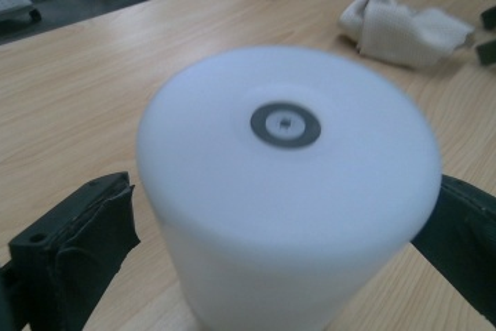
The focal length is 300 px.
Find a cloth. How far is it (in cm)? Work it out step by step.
Position in the image: (407, 37)
Opposite edges: (339, 21), (462, 45)
Span in the image = √((462 - 339)² + (45 - 21)²) = 125 px
Real span ≈ 12.0 cm
Depth = focal length · real span / span in the image = 300 · 12.0 / 125 = 28.8 cm
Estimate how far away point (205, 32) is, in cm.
35.3
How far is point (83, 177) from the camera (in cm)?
21.4
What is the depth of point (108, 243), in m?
0.076
